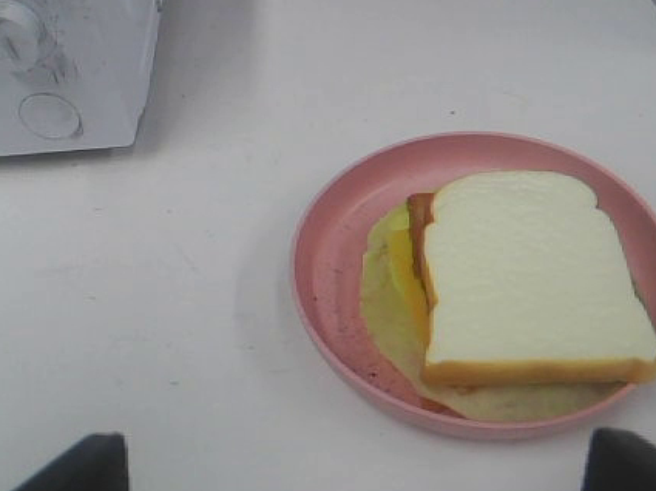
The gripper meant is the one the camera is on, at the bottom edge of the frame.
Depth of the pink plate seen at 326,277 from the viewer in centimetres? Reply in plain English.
I'd estimate 44.9 cm.
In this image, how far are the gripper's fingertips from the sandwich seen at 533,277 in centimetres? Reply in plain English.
28.3 cm away.
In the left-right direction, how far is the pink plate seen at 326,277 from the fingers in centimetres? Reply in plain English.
Looks like 1.0 cm to the left.
